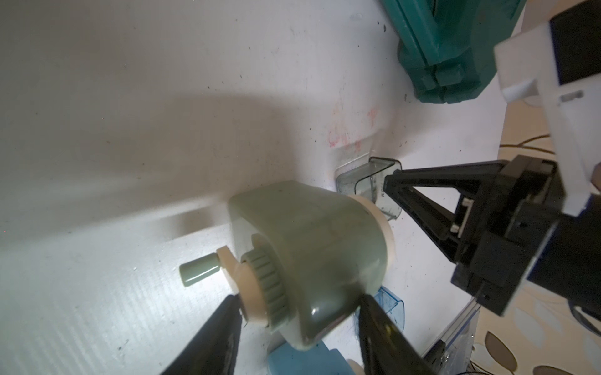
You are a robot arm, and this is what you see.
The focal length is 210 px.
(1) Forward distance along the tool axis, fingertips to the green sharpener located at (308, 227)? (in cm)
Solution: 1.2 centimeters
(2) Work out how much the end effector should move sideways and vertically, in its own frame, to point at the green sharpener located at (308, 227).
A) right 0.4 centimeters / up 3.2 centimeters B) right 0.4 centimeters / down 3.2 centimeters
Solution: A)
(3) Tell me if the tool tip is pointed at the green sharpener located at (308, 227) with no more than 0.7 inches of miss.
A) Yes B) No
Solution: B)
